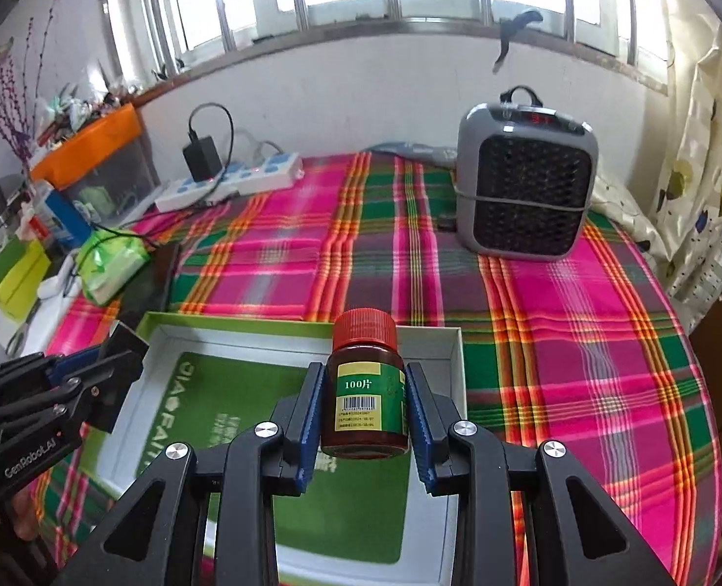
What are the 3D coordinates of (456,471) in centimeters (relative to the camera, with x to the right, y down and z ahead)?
(2.4, 4.5, 6.4)

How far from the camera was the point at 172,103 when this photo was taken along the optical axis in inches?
15.88

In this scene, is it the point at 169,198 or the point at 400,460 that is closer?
the point at 400,460

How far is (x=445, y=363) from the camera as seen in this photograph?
0.182 metres

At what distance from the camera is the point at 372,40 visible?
0.320 meters

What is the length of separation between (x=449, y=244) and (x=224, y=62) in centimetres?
47.0

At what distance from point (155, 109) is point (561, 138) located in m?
0.657

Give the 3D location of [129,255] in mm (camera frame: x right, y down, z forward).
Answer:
(-266, -44, 270)

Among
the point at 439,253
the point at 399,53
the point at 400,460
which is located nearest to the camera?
the point at 400,460

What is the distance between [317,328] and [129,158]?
581 millimetres

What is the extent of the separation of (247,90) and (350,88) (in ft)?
0.569

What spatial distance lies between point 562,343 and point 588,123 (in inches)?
16.13

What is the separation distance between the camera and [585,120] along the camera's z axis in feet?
1.060

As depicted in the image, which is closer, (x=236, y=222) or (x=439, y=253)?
(x=439, y=253)

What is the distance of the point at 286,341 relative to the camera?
193 millimetres

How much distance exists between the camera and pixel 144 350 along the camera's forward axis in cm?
15.7

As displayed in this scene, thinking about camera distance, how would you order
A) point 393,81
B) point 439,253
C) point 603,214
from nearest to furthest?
point 439,253, point 603,214, point 393,81

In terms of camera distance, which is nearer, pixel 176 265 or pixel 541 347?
pixel 541 347

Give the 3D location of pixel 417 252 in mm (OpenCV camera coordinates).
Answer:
(49, -35, 256)

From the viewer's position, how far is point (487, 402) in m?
0.164

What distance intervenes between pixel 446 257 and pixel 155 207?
0.504 metres

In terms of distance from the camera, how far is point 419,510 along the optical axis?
126mm

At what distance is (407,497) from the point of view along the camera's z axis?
0.432 ft
